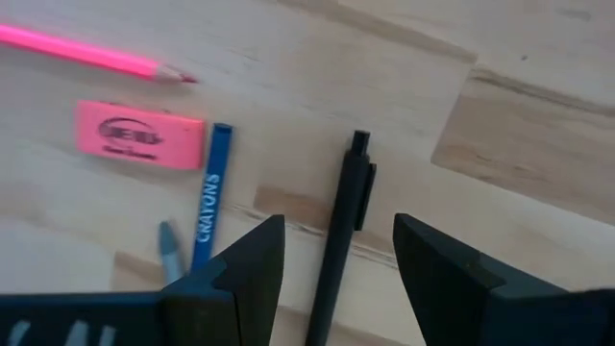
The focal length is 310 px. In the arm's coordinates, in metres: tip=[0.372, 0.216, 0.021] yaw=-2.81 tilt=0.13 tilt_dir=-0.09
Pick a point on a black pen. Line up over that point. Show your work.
Black pen: at (341, 226)
Spot straight below the gripper: (344, 205)
Gap right in the picture ~ -0.001 m
Gap up in the picture ~ -0.009 m
Picture right, in the arm's axes = (cos(yaw), sin(yaw)) = (cos(-2.81), sin(-2.81)) = (-0.946, -0.326)
Picture up, in the arm's axes = (-sin(yaw), cos(yaw)) = (0.326, -0.946)
Move = gap right * picture right + gap up * picture up = -0.001 * (-0.946, -0.326) + (-0.009) * (0.326, -0.946) = (-0.002, 0.009) m
Target = tip + move = (0.372, 0.216) + (-0.002, 0.009) = (0.370, 0.225) m
Length of the move = sqrt((-0.002)**2 + 0.009**2) = 0.009 m
Lined up to begin with (within 0.02 m)? 0.009 < 0.02, so yes
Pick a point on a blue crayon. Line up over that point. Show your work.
Blue crayon: at (209, 196)
Spot straight below the gripper: (344, 205)
Gap right in the picture ~ -0.055 m
Gap up in the picture ~ 0.002 m
Picture right, in the arm's axes = (cos(yaw), sin(yaw)) = (cos(-2.81), sin(-2.81)) = (-0.946, -0.326)
Picture up, in the arm's axes = (-sin(yaw), cos(yaw)) = (0.326, -0.946)
Move = gap right * picture right + gap up * picture up = -0.055 * (-0.946, -0.326) + 0.002 * (0.326, -0.946) = (0.053, 0.016) m
Target = tip + move = (0.372, 0.216) + (0.053, 0.016) = (0.425, 0.232) m
Length of the move = sqrt(0.053**2 + 0.016**2) = 0.055 m
Lined up to begin with (within 0.02 m)? 0.055 >= 0.02, so no
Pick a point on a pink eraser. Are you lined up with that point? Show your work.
Pink eraser: at (139, 130)
Spot straight below the gripper: (344, 205)
Gap right in the picture ~ -0.083 m
Gap up in the picture ~ 0.029 m
Picture right, in the arm's axes = (cos(yaw), sin(yaw)) = (cos(-2.81), sin(-2.81)) = (-0.946, -0.326)
Picture up, in the arm's axes = (-sin(yaw), cos(yaw)) = (0.326, -0.946)
Move = gap right * picture right + gap up * picture up = -0.083 * (-0.946, -0.326) + 0.029 * (0.326, -0.946) = (0.088, 0.000) m
Target = tip + move = (0.372, 0.216) + (0.088, 0.000) = (0.460, 0.216) m
Length of the move = sqrt(0.088**2 + 0.000**2) = 0.088 m
Lined up (within 0.02 m)? 0.088 >= 0.02, so no
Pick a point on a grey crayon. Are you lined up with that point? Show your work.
Grey crayon: at (168, 249)
Spot straight below the gripper: (344, 205)
Gap right in the picture ~ -0.077 m
Gap up in the picture ~ -0.025 m
Picture right, in the arm's axes = (cos(yaw), sin(yaw)) = (cos(-2.81), sin(-2.81)) = (-0.946, -0.326)
Picture up, in the arm's axes = (-sin(yaw), cos(yaw)) = (0.326, -0.946)
Move = gap right * picture right + gap up * picture up = -0.077 * (-0.946, -0.326) + (-0.025) * (0.326, -0.946) = (0.065, 0.049) m
Target = tip + move = (0.372, 0.216) + (0.065, 0.049) = (0.437, 0.265) m
Length of the move = sqrt(0.065**2 + 0.049**2) = 0.081 m
Lined up (within 0.02 m)? 0.081 >= 0.02, so no
